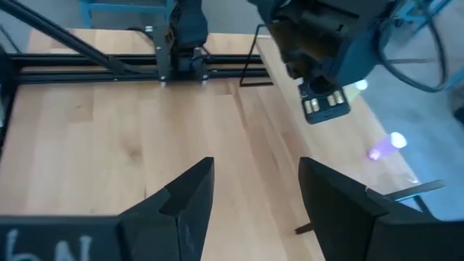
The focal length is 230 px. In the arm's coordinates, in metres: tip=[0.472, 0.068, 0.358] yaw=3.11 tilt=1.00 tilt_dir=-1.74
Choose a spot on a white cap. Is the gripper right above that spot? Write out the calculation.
White cap: at (399, 141)
Spot straight below the gripper: (194, 259)
Gap right in the picture ≈ 0.306 m
Gap up in the picture ≈ 0.157 m
Picture right, in the arm's axes = (cos(yaw), sin(yaw)) = (cos(3.11), sin(3.11)) = (-1.000, 0.032)
Picture up, in the arm's axes = (-sin(yaw), cos(yaw)) = (-0.032, -1.000)
Move = gap right * picture right + gap up * picture up = 0.306 * (-1.000, 0.032) + 0.157 * (-0.032, -1.000) = (-0.311, -0.147) m
New position = tip + move = (0.472, 0.068) + (-0.311, -0.147) = (0.161, -0.079) m
Distance to move = sqrt((-0.311)^2 + (-0.147)^2) = 0.344 m
Lined up (within 0.02 m)? 0.344 >= 0.02, so no
